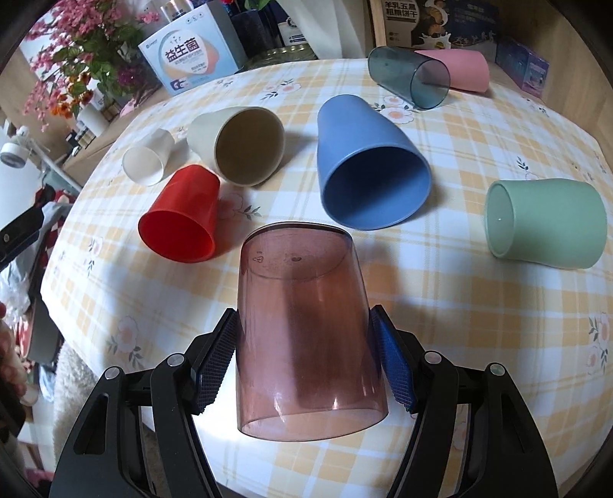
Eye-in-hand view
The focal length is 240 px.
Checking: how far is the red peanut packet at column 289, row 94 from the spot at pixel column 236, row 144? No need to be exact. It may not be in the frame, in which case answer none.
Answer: none
